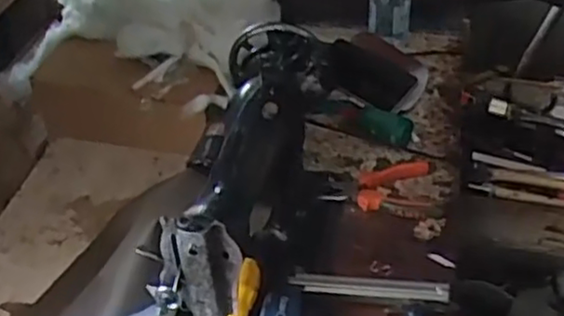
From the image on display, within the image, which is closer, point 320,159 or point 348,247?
point 348,247

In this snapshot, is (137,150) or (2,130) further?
(2,130)

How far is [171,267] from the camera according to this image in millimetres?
641

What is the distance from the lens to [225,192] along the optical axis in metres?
0.636

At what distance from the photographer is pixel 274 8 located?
925 mm

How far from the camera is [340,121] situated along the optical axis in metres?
0.971

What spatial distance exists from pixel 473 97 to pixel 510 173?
181mm

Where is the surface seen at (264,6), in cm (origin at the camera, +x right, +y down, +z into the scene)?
(-2.3, -20.4, 92.2)

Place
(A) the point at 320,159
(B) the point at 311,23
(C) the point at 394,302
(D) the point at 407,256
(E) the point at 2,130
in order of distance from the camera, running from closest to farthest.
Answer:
(C) the point at 394,302
(D) the point at 407,256
(A) the point at 320,159
(E) the point at 2,130
(B) the point at 311,23

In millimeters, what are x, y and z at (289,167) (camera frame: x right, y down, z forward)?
(10, 12, 850)

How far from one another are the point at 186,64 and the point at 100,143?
0.567 feet

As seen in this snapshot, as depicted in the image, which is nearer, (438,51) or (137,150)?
(137,150)

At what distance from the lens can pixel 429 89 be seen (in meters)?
1.031

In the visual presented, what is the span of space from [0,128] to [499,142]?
0.774 meters

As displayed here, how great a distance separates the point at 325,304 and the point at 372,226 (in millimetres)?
147

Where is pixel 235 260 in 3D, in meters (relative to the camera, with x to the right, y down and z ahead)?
(-0.042, 0.094, 0.626)

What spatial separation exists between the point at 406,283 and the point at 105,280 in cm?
32.7

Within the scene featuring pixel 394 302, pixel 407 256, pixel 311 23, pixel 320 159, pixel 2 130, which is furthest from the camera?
pixel 311 23

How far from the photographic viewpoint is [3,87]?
3.432 ft

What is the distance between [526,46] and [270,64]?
4.024ft

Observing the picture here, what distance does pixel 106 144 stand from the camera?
957mm

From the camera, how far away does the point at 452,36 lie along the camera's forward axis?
44.72 inches

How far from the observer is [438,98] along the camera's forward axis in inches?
40.50
